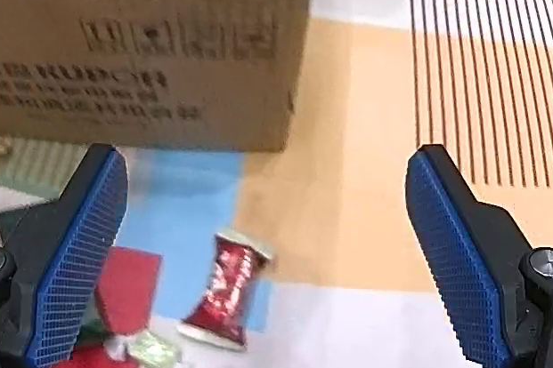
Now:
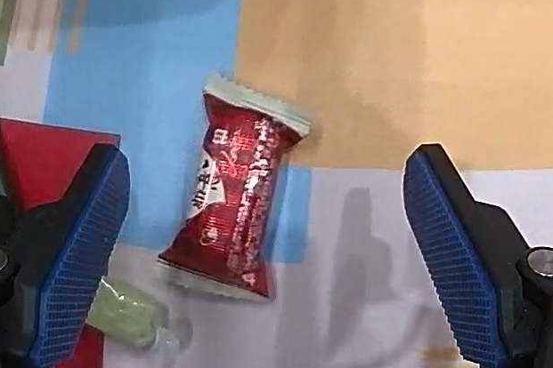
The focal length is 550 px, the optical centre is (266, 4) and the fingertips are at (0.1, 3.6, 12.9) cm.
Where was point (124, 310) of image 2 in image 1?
[158, 348]
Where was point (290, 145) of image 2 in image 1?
[261, 265]
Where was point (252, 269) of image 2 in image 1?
[237, 330]
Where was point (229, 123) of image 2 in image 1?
[228, 249]
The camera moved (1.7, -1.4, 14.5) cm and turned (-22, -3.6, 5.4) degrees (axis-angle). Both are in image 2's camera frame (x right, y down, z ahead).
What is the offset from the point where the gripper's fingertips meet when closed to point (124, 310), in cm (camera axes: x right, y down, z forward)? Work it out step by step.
In image 1: (158, 348)
Lens distortion: too large to triangulate
Depth by eye ≈ 14.3 cm
Right of the camera ≈ -4.3 cm
Down from the camera ≈ 9.2 cm
Offset = (right, down, depth) − fingertips = (-4.3, 9.2, 14.3) − (0.1, 3.6, 12.9) = (-4.4, 5.6, 1.4) cm
Between the fingers? no
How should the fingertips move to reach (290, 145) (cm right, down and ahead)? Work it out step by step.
In image 1: (261, 265)
Lens distortion: too large to triangulate
Depth by eye ≈ 15.5 cm
Right of the camera = (x − centre x) × depth / focal length = (290 − 266) × 15.5 / 550 = 0.7 cm
Down from the camera = (y − centre y) × depth / focal length = (145 − 4) × 15.5 / 550 = 4.0 cm
Offset = (right, down, depth) − fingertips = (0.7, 4.0, 15.5) − (0.1, 3.6, 12.9) = (0.6, 0.4, 2.6) cm
Between the fingers? no
